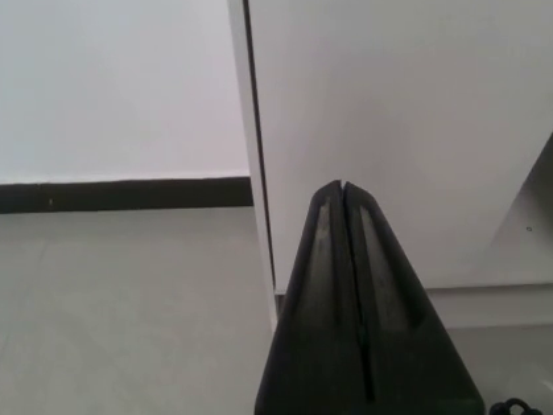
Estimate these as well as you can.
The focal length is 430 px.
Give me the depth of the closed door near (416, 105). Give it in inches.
12.1 in

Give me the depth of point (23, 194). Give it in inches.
28.6 in

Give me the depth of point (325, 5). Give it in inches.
10.1 in

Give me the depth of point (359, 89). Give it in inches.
11.7 in

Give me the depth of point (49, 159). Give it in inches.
26.9 in

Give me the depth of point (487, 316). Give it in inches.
23.8 in

